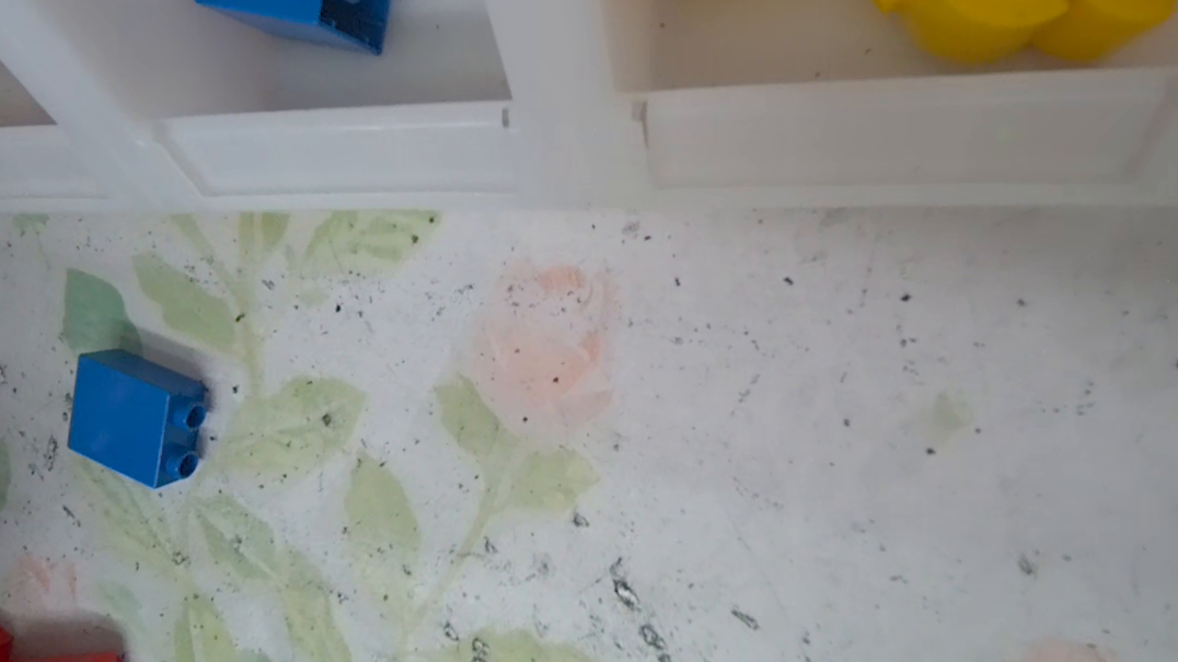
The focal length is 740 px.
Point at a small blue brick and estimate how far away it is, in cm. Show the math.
Pixel: (138, 411)
Edge pixels: (75, 394), (197, 442)
Span in pixels = √((197 − 75)² + (442 − 394)²) = 131 px
Physical span ≈ 4.4 cm
Depth = focal length × physical span ÷ span in pixels = 740 × 4.4 ÷ 131 = 24.9 cm
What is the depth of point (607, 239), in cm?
20.8
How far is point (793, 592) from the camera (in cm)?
20.3
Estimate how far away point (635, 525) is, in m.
0.21
